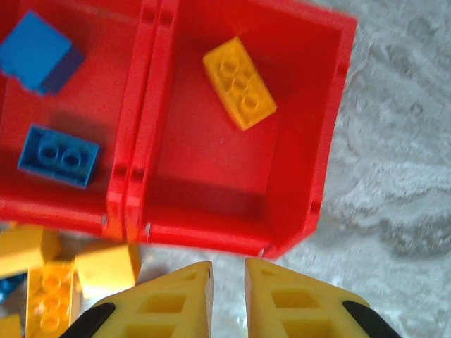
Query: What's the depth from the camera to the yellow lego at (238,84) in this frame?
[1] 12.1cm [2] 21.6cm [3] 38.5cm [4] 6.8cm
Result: [2]
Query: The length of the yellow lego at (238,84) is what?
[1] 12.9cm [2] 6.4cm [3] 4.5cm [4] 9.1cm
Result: [2]
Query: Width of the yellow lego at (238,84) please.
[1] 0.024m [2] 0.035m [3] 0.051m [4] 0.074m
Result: [2]
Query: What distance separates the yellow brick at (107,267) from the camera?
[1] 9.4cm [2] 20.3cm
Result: [2]
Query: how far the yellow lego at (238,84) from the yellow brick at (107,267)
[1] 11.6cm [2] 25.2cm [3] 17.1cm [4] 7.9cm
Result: [3]
